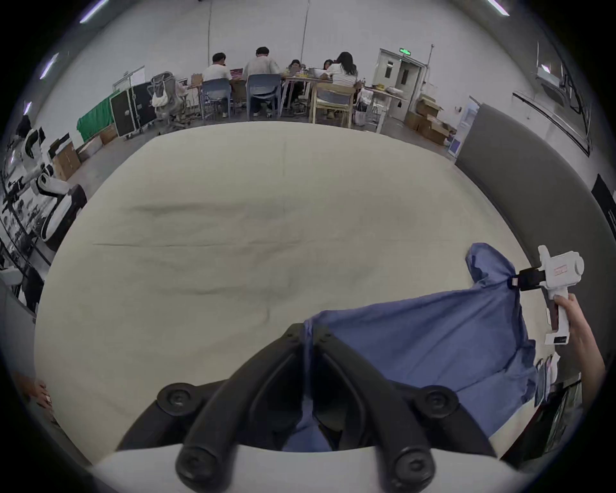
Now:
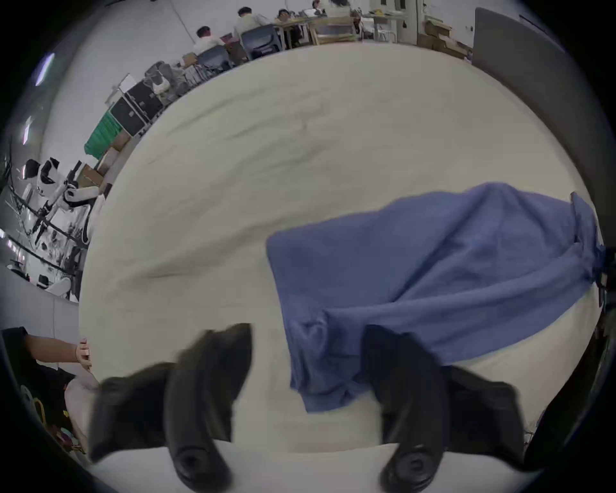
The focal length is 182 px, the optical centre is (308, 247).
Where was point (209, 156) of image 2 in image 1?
[164, 304]
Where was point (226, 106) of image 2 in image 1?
[192, 205]
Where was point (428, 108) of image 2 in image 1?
[403, 287]
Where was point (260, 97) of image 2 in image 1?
[229, 216]
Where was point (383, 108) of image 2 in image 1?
[356, 294]
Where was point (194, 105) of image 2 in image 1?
[167, 167]
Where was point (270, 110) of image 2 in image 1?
[235, 257]
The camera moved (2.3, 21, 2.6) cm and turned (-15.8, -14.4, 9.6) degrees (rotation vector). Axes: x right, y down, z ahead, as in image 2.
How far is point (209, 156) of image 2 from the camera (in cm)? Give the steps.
Same point in image 1: (164, 304)
Lens distortion: too large to triangulate
Estimated depth ≈ 26.5 cm
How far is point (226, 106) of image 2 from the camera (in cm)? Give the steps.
Same point in image 1: (192, 205)
Lens distortion: too large to triangulate
Estimated depth ≈ 35.2 cm
